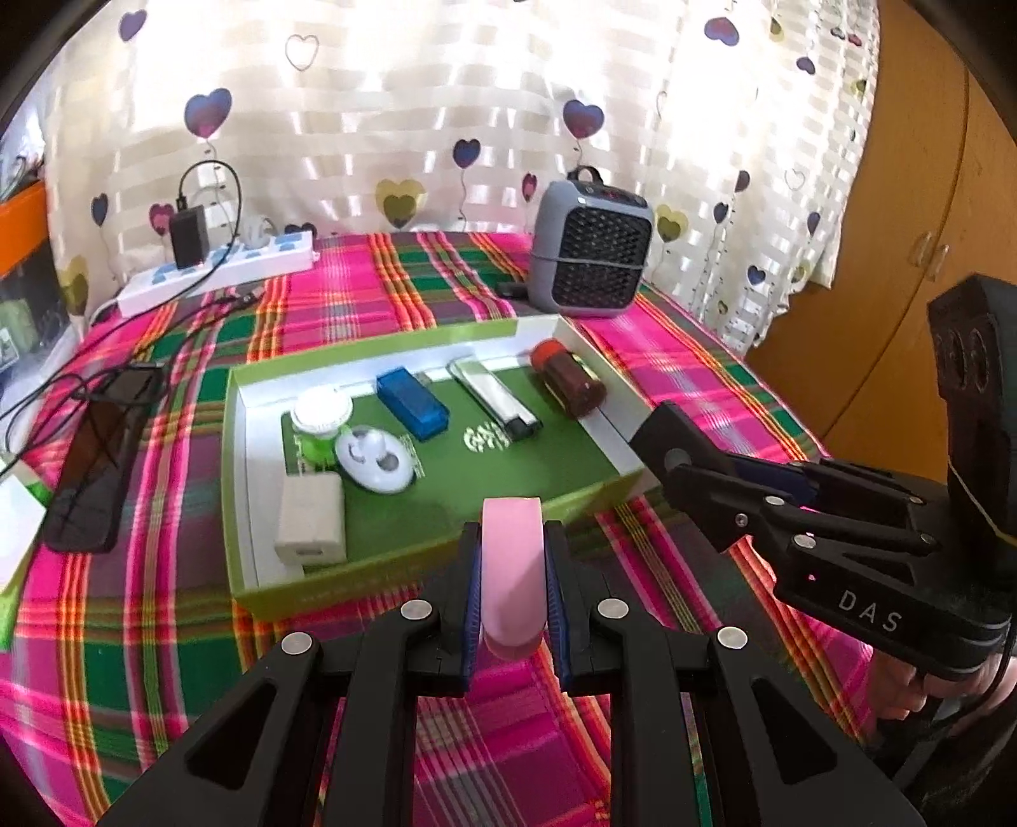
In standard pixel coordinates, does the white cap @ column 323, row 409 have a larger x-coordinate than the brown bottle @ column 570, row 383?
No.
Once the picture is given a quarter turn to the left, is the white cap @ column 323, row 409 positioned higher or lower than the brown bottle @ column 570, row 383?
Lower.
